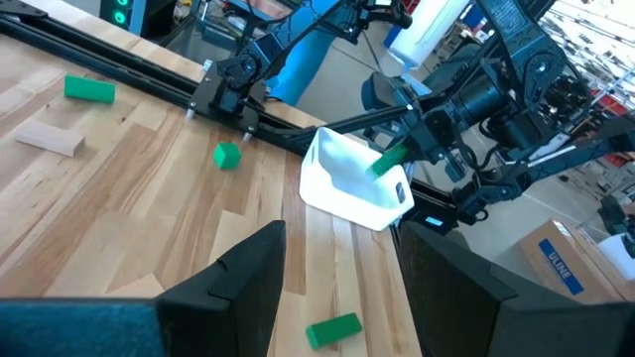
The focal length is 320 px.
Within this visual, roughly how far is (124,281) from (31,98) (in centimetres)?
30.1

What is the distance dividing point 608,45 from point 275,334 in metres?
3.217

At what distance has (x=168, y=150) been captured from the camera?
485 mm

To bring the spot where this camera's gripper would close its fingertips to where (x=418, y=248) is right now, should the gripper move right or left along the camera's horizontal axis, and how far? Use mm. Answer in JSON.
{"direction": "right", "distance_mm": 18}

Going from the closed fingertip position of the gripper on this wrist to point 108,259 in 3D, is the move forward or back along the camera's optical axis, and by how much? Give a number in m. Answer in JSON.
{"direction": "forward", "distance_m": 0.225}

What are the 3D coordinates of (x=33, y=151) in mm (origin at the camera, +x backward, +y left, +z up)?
(-376, 339, 36)

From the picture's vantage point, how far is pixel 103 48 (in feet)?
1.808

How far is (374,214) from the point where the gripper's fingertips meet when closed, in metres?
0.467

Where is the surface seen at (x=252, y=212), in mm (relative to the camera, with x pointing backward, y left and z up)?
(-479, 100, -46)

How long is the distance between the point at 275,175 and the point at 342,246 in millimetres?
170

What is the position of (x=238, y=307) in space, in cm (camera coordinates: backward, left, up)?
(-5.7, 1.4, -2.2)

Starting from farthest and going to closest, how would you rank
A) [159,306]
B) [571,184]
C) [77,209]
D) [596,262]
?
[571,184]
[596,262]
[77,209]
[159,306]

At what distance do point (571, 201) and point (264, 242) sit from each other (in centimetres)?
424.1

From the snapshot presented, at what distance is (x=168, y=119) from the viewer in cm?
53.3

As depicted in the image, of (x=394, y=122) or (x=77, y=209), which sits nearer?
(x=77, y=209)

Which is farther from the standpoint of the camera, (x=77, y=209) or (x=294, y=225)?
(x=294, y=225)

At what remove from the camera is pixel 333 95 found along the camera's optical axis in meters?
2.918

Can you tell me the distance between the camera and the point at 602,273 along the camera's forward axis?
203.9 centimetres

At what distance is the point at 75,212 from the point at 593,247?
3024 millimetres

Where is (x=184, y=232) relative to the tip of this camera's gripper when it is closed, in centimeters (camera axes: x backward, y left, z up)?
(-28.9, 17.9, -4.4)

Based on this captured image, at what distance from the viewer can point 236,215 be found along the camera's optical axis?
1.506ft

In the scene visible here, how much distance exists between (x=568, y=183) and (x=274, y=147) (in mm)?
4372

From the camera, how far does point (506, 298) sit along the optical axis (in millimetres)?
60

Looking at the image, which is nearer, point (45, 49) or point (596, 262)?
point (45, 49)

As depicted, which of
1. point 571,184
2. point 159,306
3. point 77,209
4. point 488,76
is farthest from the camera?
point 571,184

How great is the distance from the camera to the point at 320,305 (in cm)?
42.2

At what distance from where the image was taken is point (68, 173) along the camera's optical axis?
38.0cm
